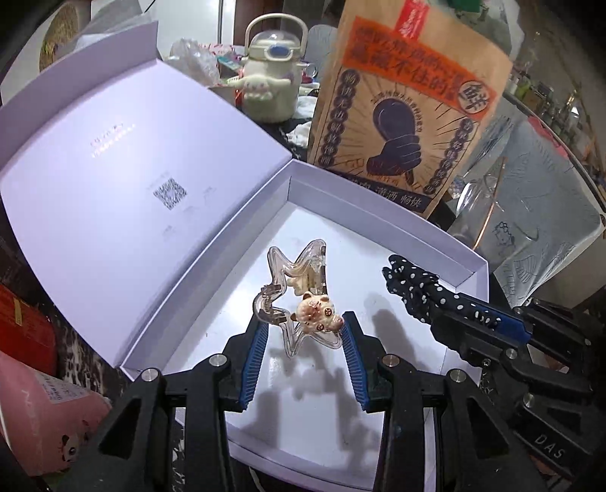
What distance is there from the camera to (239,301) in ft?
0.607

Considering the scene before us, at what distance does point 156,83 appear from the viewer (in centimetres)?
14.8

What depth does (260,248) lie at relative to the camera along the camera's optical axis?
0.700 feet

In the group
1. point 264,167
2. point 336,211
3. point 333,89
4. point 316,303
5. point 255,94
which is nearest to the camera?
point 316,303

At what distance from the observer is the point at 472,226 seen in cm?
19.8

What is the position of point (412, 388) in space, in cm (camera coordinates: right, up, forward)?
(3.6, -4.3, 6.1)

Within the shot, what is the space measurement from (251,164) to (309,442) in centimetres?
22.5

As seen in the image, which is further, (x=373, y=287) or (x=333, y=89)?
(x=373, y=287)

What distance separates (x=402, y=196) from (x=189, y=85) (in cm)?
25.3

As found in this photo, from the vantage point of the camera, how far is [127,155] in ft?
0.409

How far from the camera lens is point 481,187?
18.0 centimetres

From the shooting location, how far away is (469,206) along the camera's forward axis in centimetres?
19.9

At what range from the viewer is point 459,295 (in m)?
0.112

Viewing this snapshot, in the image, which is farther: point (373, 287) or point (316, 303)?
point (373, 287)

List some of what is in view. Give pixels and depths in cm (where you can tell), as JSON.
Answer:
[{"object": "clear star-shaped hair clip", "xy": [292, 276]}, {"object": "open white box", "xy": [436, 235], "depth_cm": 19.2}, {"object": "little cream bear charm", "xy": [316, 312], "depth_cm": 10.1}]

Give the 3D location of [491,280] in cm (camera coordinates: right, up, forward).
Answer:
(26.2, -3.3, 24.2)

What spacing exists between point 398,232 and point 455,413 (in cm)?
18.7

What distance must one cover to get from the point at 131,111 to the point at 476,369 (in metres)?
0.351
